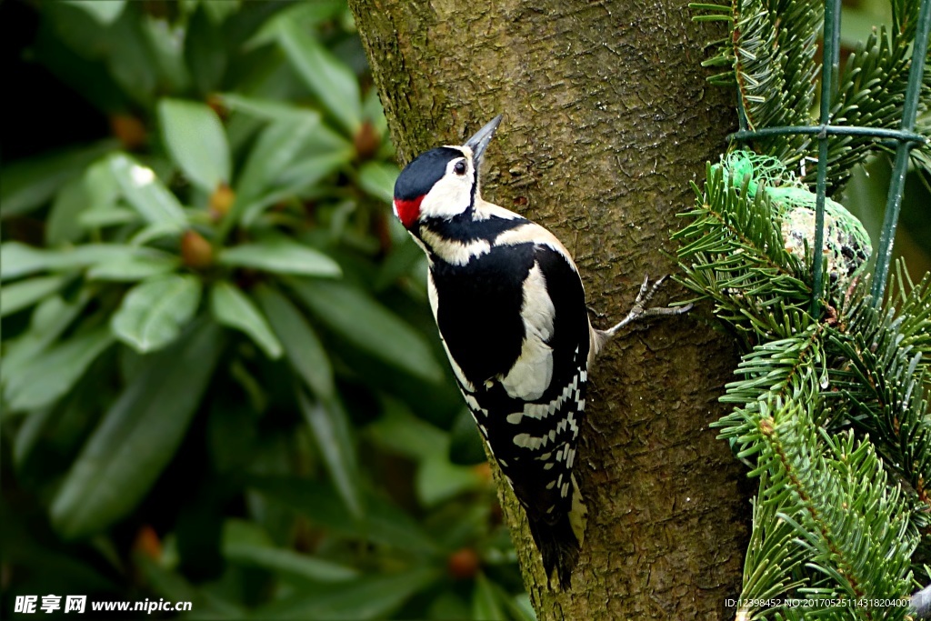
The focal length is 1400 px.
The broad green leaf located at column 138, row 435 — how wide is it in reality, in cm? 4.4
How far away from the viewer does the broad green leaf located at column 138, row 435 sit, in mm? 786
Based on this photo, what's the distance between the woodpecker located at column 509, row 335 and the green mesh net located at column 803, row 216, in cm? 13.9
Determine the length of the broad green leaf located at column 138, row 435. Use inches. 5.7
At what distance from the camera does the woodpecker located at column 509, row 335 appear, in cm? 61.5
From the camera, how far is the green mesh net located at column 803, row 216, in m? 0.551
